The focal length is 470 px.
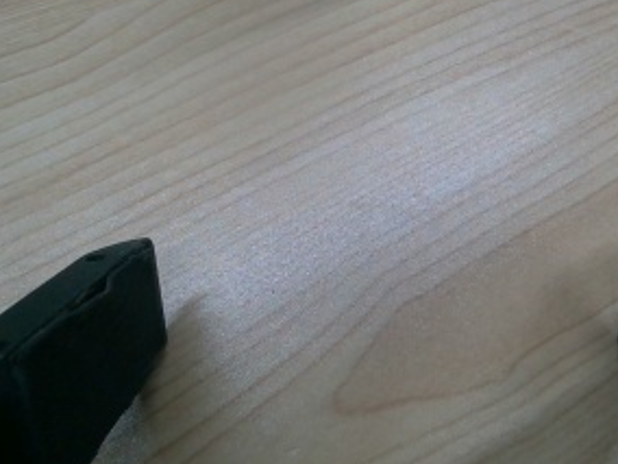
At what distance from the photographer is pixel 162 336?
98 mm

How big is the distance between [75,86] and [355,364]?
10.5 cm

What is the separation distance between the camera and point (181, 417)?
9.3 centimetres

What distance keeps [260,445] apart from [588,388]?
6.6 cm

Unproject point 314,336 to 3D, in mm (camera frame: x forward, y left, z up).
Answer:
(98, -1, -22)

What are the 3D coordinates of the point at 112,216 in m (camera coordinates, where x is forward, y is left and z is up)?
(0.113, 0.046, 0.004)

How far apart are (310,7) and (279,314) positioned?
0.309 ft

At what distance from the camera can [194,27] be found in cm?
14.0

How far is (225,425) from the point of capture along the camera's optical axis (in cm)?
9.2

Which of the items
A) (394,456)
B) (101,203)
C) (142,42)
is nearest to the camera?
(394,456)

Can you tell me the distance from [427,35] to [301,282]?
0.082m

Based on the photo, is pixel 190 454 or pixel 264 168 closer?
pixel 190 454

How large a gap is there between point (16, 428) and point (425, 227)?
0.083 metres

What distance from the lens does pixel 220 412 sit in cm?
9.3

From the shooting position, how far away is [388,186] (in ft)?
0.370

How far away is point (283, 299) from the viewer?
102 mm

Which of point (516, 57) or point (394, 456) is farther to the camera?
point (516, 57)

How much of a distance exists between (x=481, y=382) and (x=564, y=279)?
0.100 ft

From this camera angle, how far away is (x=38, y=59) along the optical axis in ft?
0.447

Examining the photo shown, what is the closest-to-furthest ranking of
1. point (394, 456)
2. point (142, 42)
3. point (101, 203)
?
point (394, 456)
point (101, 203)
point (142, 42)

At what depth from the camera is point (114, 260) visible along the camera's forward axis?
0.253ft

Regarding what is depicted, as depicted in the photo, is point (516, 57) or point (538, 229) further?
point (516, 57)

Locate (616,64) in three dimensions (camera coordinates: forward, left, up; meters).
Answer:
(0.126, -0.087, 0.048)
